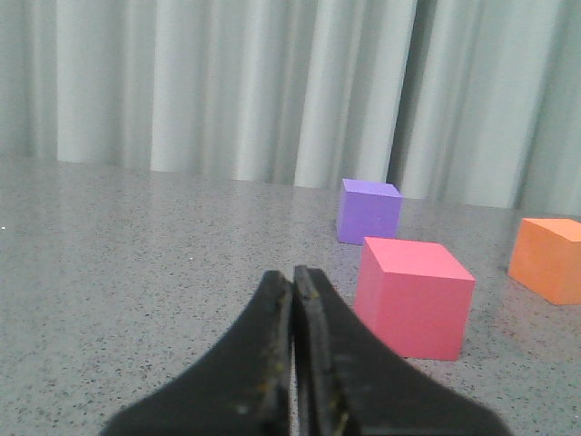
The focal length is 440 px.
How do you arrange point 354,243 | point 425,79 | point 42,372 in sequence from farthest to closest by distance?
point 425,79 > point 354,243 > point 42,372

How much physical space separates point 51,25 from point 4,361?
575mm

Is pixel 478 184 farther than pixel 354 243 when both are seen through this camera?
Yes

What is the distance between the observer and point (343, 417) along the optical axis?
0.200ft

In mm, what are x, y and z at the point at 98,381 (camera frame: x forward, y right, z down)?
(246, -106, 100)

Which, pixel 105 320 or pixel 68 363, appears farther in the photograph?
pixel 105 320

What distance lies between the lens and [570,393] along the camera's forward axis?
0.923 ft

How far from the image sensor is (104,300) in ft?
1.07

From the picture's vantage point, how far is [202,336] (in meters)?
0.30

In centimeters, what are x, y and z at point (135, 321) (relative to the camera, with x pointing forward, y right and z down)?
(30.6, -10.6, 8.4)

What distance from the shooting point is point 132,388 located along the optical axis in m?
0.24

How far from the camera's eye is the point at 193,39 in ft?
2.25

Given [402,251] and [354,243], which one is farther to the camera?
[354,243]

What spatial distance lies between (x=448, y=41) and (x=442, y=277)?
0.49 m

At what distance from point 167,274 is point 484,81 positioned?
58.1cm

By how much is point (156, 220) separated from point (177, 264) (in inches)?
4.71

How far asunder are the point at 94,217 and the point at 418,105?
493 mm

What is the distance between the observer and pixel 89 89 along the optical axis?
699 millimetres

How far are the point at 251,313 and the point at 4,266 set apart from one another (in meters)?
0.35

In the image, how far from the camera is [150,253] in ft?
1.35

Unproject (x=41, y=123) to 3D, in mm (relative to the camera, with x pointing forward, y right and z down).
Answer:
(725, -403, -119)

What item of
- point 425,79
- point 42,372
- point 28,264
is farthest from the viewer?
point 425,79

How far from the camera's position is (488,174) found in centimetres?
73.3
